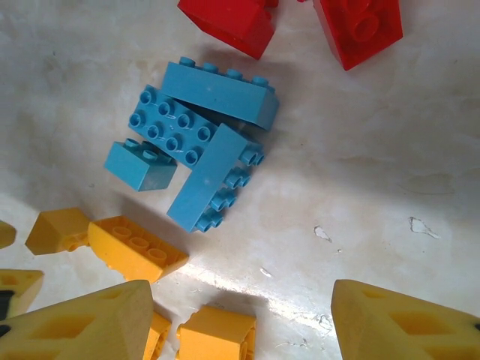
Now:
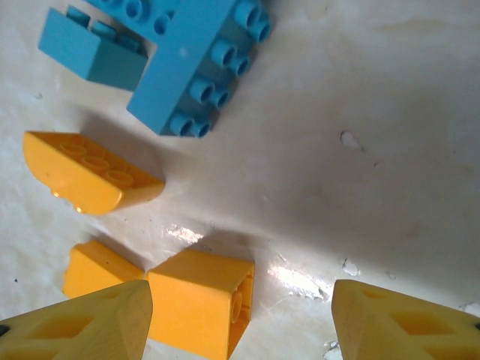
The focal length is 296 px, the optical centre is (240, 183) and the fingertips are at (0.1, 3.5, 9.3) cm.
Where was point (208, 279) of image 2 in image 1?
[223, 332]
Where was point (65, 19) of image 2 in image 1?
[125, 150]
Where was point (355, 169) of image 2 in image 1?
[325, 252]
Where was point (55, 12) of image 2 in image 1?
[117, 144]
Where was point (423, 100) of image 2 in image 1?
[367, 208]
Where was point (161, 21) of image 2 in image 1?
[191, 155]
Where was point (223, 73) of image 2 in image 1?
[233, 191]
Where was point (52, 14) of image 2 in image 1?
[115, 145]
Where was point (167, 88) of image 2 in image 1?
[196, 203]
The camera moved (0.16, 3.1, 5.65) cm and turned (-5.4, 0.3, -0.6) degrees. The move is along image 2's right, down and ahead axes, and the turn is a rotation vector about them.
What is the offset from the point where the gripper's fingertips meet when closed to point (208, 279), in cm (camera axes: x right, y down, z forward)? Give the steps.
In image 1: (223, 332)
Lens distortion: small, but the point shifts too little to triangulate reliably
Depth by eye ≈ 12.2 cm
Right of the camera = (x - centre x) · depth / focal length = (208 - 240) · 12.2 / 296 = -1.3 cm
Down from the camera = (y - centre y) · depth / focal length = (279 - 183) · 12.2 / 296 = 4.0 cm
Offset = (right, down, depth) - fingertips = (-1.3, 4.0, 12.2) - (0.1, 3.5, 9.3) = (-1.4, 0.5, 2.9) cm
If I closed now, would that point be between the fingertips? no
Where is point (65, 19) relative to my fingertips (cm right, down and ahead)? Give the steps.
In image 1: (125, 150)
Lens distortion: small
With the camera's turn undone = (125, 150) rotated by (5.4, -0.3, 0.6) degrees = (122, 120)
Disparity in y = 120 - 19 = 101 px
Pixels from centre = 120 - 183 = -63 px
Depth = (focal length · move down - pixels from centre · move ahead) / disparity = (296 · 3.1 - (-63) · 5.65) / 101 = (917.6 - (-355.95)) / 101 = 1273.55 / 101 = 12.6 cm
Right of the camera = (x - centre x) · depth / focal length = (65 - 240) · 12.6 / 296 = -7.4 cm
Down from the camera = (y - centre y) · depth / focal length = (19 - 183) · 12.6 / 296 = -7.0 cm
Offset = (right, down, depth) - fingertips = (-7.4, -7.0, 12.6) - (0.1, 3.5, 9.3) = (-7.5, -10.5, 3.3) cm
If I closed now, would that point be between the fingertips? no
